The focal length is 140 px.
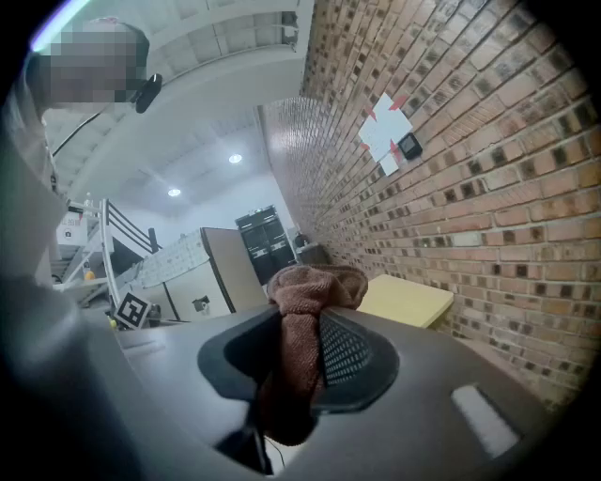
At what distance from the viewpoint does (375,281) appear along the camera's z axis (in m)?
0.965

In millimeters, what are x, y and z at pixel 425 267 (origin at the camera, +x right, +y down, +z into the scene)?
(642, 170, 590)

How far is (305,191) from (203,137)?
4600mm

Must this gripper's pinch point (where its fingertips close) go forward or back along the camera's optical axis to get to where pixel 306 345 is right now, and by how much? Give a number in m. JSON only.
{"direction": "back", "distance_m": 0.020}

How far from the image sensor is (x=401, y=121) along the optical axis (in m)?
0.413

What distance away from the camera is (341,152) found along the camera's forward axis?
933 millimetres

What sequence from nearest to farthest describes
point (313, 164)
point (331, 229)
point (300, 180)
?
point (313, 164), point (331, 229), point (300, 180)

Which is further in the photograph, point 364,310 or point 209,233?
point 209,233

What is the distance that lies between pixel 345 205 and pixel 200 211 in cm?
615.4

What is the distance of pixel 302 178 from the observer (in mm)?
2149

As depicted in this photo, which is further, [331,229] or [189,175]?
[189,175]

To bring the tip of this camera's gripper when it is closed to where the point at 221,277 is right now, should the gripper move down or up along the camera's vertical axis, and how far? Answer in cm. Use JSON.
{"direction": "down", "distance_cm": 44.6}

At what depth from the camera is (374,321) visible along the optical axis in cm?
6.9

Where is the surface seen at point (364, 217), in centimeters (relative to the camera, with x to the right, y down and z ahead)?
(46.8, -12.9, 100.9)

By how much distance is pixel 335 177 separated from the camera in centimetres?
117.5

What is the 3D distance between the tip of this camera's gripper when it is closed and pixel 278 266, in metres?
5.787

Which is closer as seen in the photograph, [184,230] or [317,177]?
[317,177]

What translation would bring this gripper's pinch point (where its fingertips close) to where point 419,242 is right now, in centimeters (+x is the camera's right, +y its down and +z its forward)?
(59.6, -1.2, 48.9)

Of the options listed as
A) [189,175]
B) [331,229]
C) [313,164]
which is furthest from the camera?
[189,175]

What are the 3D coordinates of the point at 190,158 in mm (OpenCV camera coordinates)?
(-4316, -2938, 4212)

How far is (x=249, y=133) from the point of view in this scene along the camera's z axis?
438.5 cm

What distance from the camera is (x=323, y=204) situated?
1.759 meters

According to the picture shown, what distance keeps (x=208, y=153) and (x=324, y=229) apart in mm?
5493

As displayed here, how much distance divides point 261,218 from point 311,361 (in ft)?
19.629

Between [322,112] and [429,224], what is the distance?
40.94 inches

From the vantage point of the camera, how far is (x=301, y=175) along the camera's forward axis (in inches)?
82.94

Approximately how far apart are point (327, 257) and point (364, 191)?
1880 millimetres
